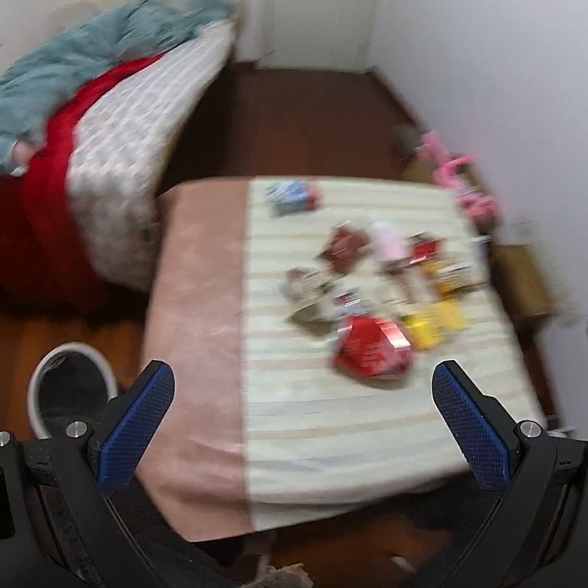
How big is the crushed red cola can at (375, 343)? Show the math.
Actual size ≈ 8.3 cm
Opposite edges: (369, 378), (380, 317)
Size in pixels = √((380 − 369)² + (378 − 317)²) = 62 px
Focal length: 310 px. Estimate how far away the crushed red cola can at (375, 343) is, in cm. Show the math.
Distance from the camera = focal length × actual size / size in pixels = 310 × 8.3 / 62 = 41.5 cm
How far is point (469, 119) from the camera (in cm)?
121.0
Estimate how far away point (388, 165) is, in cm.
149.9
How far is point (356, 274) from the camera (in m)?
0.514
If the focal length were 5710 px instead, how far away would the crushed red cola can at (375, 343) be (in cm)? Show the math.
Distance from the camera = focal length × actual size / size in pixels = 5710 × 8.3 / 62 = 764.4 cm
